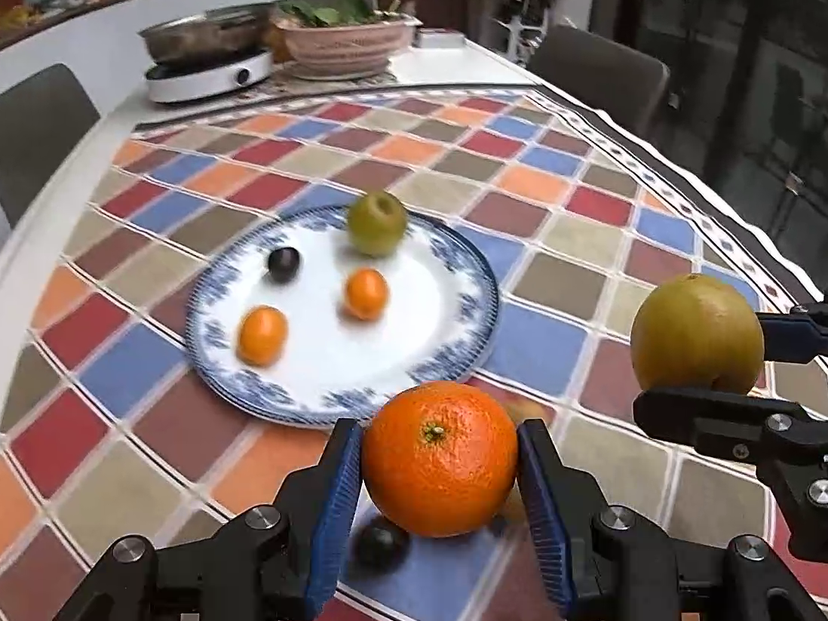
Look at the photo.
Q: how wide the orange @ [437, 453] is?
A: 3.8 centimetres
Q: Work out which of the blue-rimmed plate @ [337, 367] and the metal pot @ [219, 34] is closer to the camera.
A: the blue-rimmed plate
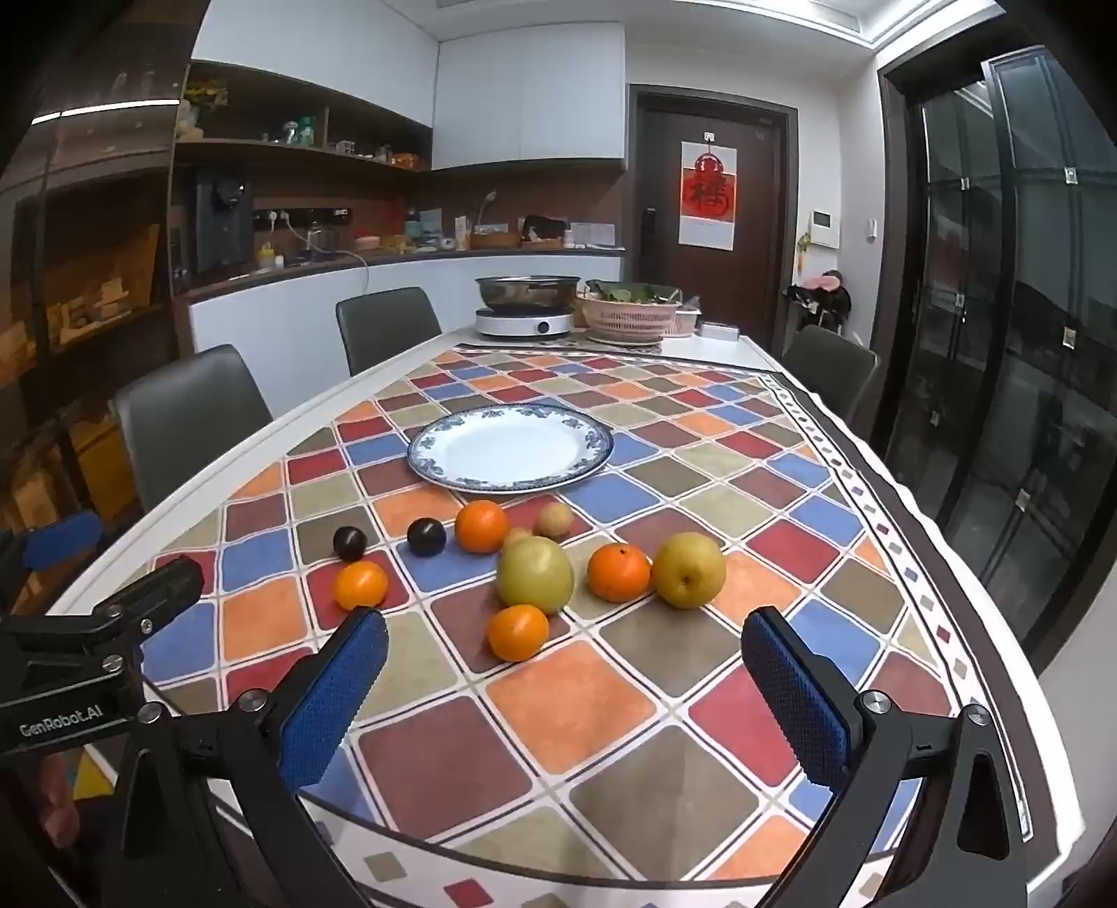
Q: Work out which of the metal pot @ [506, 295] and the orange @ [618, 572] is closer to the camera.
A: the orange
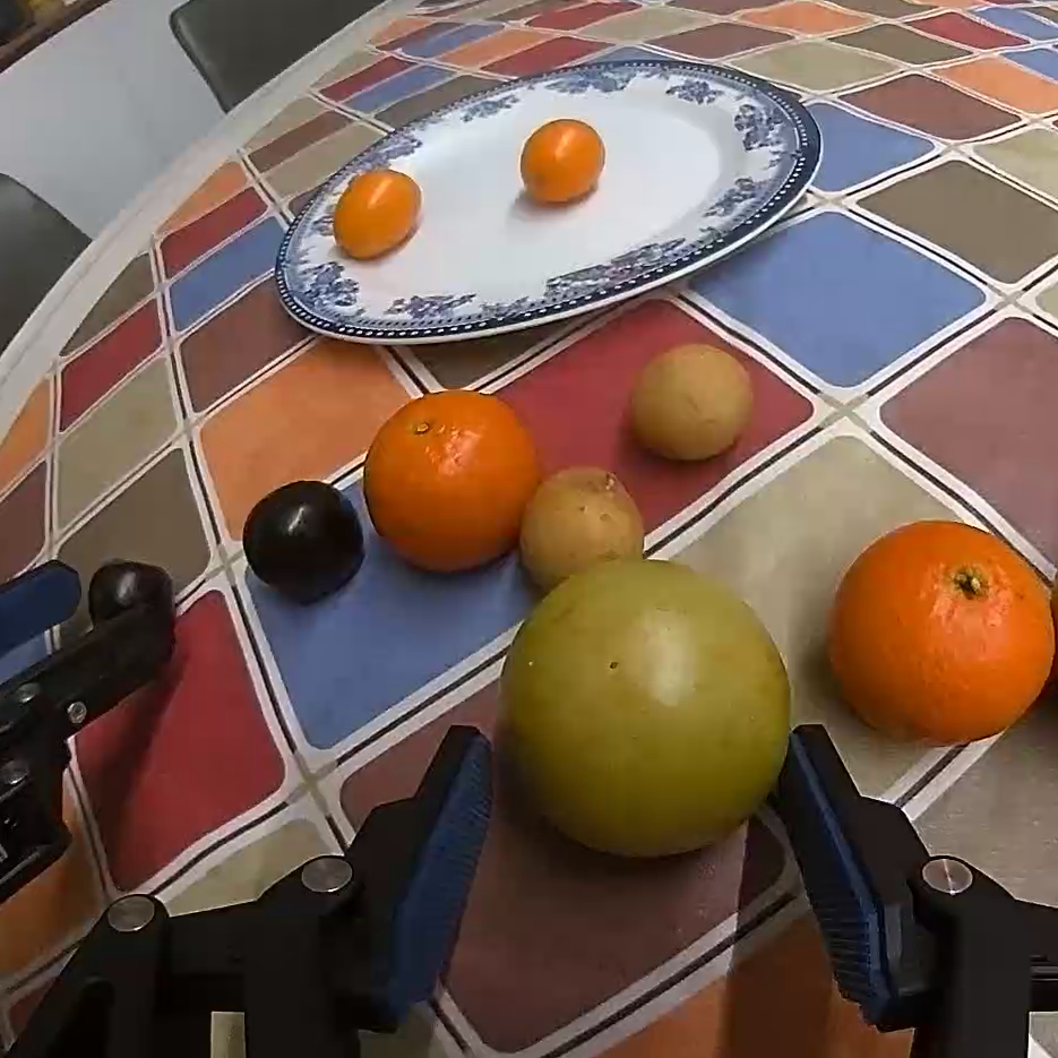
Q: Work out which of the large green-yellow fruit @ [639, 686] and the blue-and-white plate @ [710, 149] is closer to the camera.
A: the large green-yellow fruit
